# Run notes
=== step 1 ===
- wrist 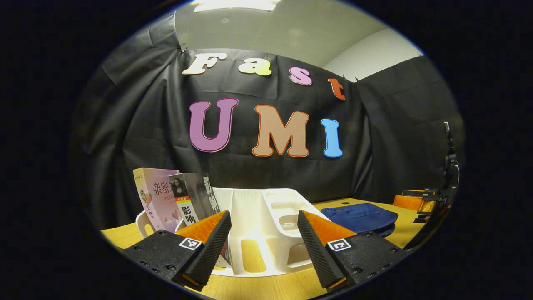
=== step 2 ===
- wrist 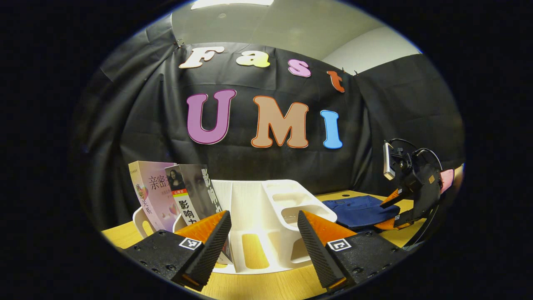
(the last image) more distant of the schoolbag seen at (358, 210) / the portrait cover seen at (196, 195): the schoolbag
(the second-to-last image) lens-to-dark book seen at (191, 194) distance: 6.3 in
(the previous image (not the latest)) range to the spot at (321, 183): 30.8 in
